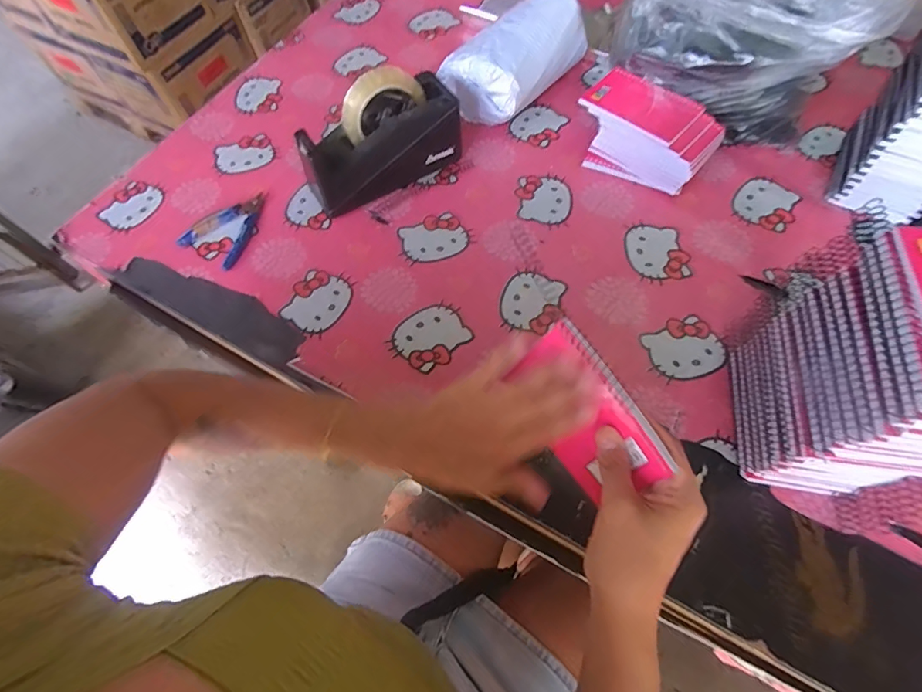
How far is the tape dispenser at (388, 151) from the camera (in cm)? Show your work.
Opposite edges: (304, 173), (455, 97)
Real span ≈ 21.0 cm
Span in the image = √((455 − 304)² + (173 − 97)²) = 169 px
Focal length ≈ 470 px
Distance = focal length × real span ÷ span in the image = 470 × 21.0 ÷ 169 = 58.4 cm
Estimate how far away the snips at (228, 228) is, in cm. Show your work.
Opposite edges: (265, 197), (222, 266)
Real span ≈ 10.4 cm
Span in the image = √((265 − 222)² + (266 − 197)²) = 81 px
Distance = focal length × real span ÷ span in the image = 470 × 10.4 ÷ 81 = 60.3 cm
